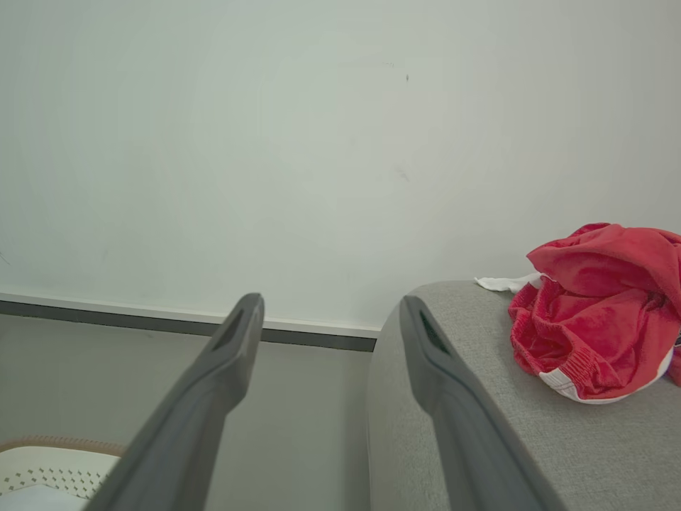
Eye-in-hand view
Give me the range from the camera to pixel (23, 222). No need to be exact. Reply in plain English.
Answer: The camera sees pixel (23, 222) at a depth of 0.74m.
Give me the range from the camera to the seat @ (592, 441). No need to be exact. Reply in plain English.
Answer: The camera sees the seat @ (592, 441) at a depth of 0.24m.
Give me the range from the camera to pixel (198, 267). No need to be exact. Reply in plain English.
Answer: The camera sees pixel (198, 267) at a depth of 0.77m.
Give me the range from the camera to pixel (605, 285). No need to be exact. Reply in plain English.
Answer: The camera sees pixel (605, 285) at a depth of 0.32m.
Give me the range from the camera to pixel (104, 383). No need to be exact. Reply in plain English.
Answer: The camera sees pixel (104, 383) at a depth of 0.68m.
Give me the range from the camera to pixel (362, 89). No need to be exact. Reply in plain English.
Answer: The camera sees pixel (362, 89) at a depth of 0.62m.
